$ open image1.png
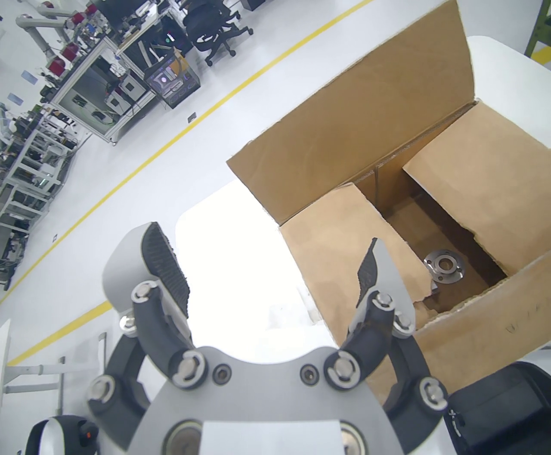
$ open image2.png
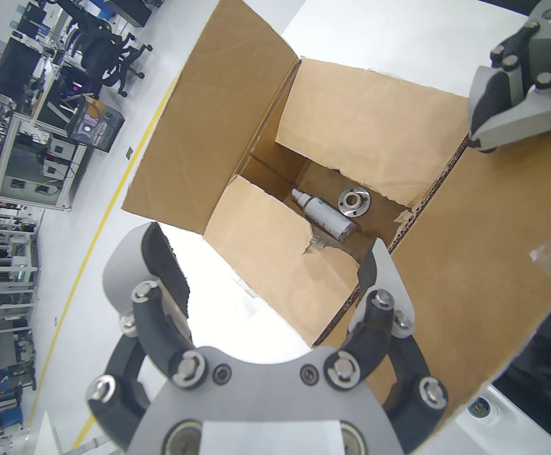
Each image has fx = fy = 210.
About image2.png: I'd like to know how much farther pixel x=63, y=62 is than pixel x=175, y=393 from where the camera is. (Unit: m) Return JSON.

{"estimate_m": 2.34}

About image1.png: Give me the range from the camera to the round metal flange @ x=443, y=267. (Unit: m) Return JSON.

{"estimate_m": 0.32}

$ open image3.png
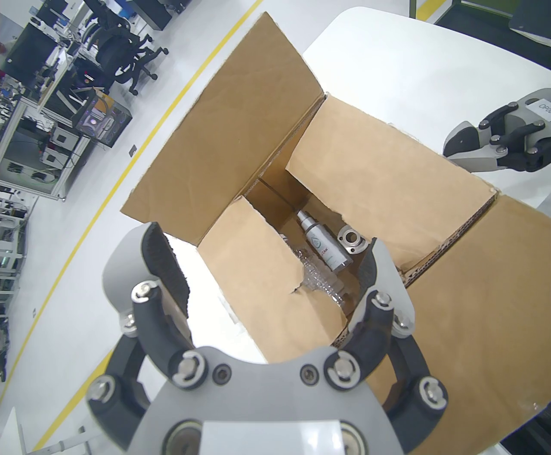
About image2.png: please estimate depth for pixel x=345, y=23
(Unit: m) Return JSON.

{"estimate_m": 0.42}

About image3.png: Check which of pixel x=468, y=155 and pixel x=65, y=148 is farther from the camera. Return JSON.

{"estimate": "pixel x=65, y=148"}

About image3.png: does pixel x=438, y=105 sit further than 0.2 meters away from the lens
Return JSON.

{"estimate": true}

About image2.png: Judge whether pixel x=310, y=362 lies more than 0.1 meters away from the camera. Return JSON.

{"estimate": false}

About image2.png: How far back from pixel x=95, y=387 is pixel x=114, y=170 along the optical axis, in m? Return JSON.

{"estimate_m": 2.14}

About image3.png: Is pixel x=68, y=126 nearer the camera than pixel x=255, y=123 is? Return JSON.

{"estimate": false}

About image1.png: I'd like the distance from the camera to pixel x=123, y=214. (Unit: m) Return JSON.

{"estimate_m": 2.09}

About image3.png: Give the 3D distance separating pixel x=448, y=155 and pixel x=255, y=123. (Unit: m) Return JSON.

{"estimate_m": 0.24}

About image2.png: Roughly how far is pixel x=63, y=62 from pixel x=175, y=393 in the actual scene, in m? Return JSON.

{"estimate_m": 4.23}

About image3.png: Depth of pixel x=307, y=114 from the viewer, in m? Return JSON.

{"estimate_m": 0.29}

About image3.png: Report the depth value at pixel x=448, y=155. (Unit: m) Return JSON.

{"estimate_m": 0.22}

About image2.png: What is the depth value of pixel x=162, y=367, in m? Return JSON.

{"estimate_m": 0.06}

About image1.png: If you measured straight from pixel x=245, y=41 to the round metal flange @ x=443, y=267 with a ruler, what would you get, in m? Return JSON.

{"estimate_m": 3.01}

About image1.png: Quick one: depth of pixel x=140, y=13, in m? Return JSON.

{"estimate_m": 2.45}

